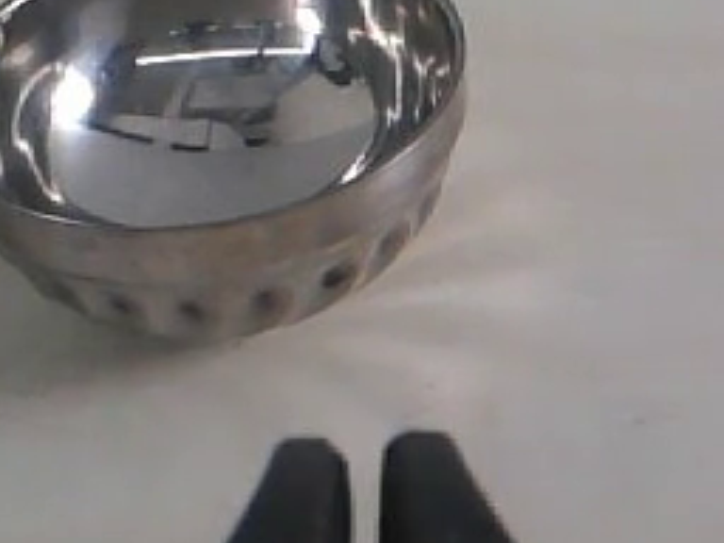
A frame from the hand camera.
(1) Check whether the distance from the camera to the surface at (697, 343) is below 20 inches.
Solution: yes
(2) How far off is the surface at (222, 400) from whoever took this picture, in inches? Use a full sentence.
Solution: The depth at the surface at (222, 400) is 14.0 inches.
(3) How far is the surface at (24, 504) away from the surface at (697, 343), in inches? Use a full sentence.
Solution: The 3D distance between the surface at (24, 504) and the surface at (697, 343) comes to 6.7 inches.
